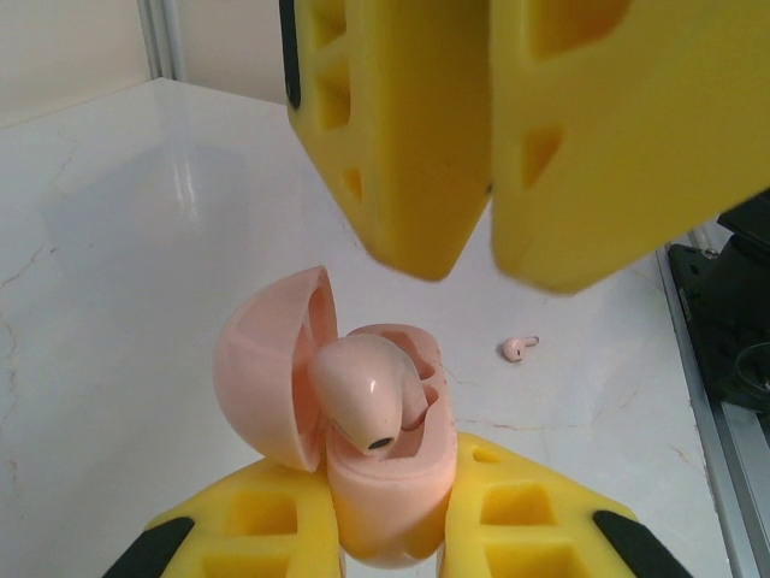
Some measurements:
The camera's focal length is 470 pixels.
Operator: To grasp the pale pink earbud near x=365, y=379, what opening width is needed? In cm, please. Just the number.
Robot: 1.5
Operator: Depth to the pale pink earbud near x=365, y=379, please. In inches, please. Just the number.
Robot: 2.5
